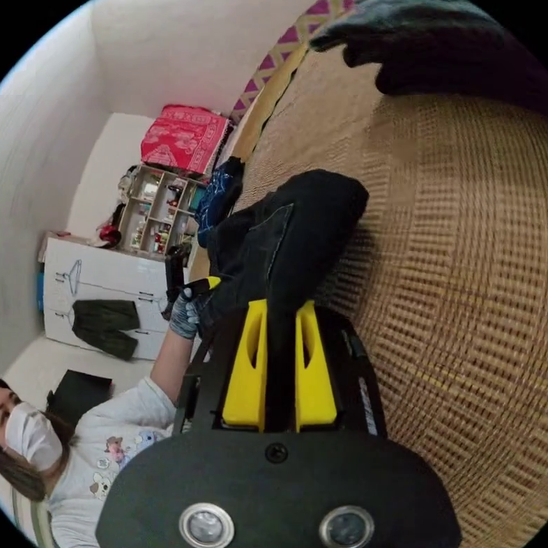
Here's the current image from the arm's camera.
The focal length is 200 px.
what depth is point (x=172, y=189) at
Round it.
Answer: about 279 centimetres
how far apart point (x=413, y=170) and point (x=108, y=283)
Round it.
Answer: about 318 centimetres
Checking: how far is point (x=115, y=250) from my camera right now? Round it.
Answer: about 229 centimetres
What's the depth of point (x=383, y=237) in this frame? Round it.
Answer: about 17 centimetres
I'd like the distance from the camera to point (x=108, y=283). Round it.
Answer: about 219 centimetres
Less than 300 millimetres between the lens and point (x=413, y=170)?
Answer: yes
